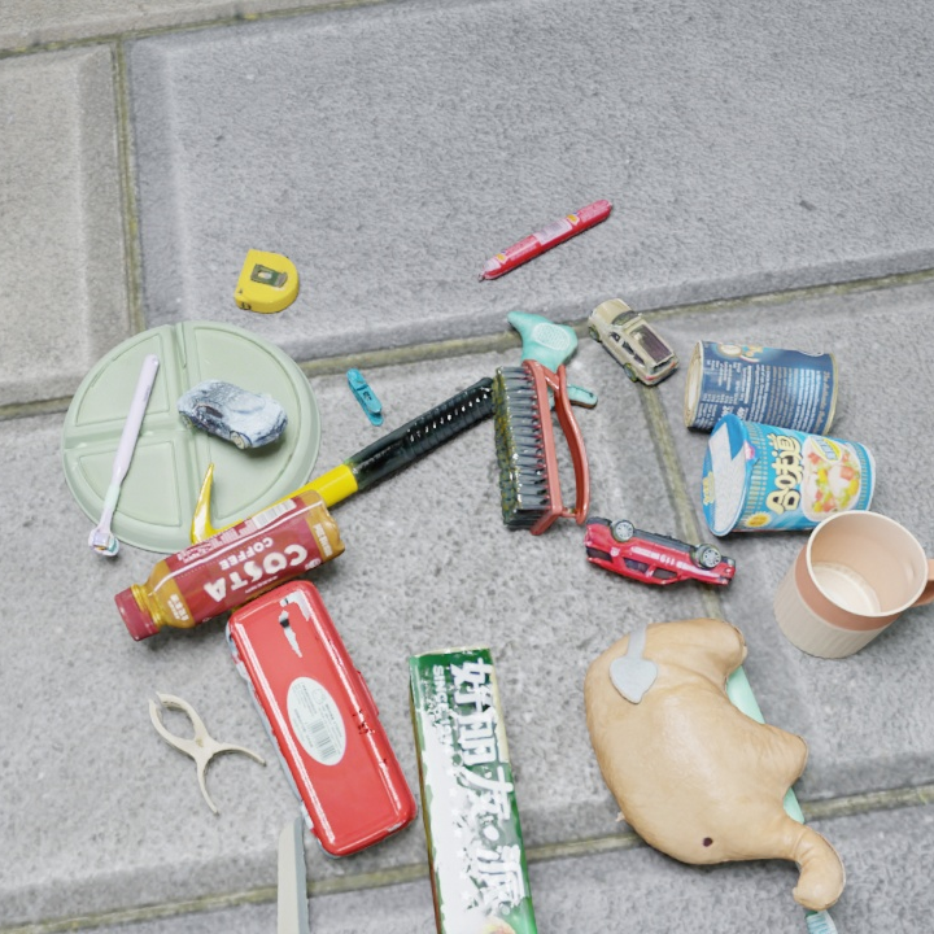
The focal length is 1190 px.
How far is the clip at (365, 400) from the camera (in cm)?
104.4
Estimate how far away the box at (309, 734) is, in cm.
89.9
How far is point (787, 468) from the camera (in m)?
0.900
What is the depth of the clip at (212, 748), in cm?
90.8
